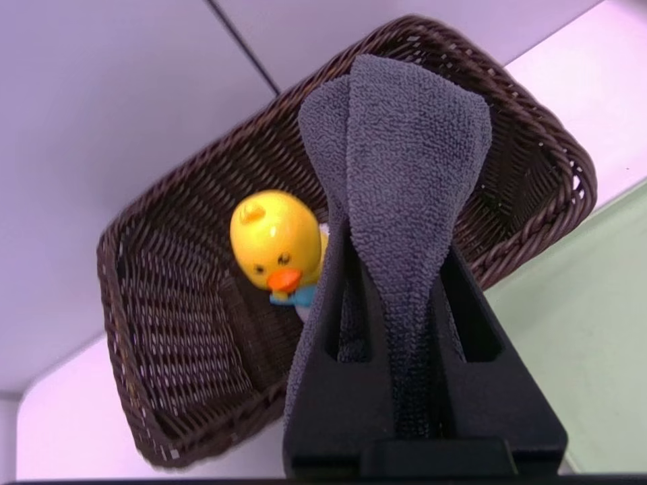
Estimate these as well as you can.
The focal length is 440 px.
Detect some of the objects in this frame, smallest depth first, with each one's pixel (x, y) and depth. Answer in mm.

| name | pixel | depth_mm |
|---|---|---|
| yellow duck toy | [277, 242] | 247 |
| brown wicker basket | [201, 357] | 324 |

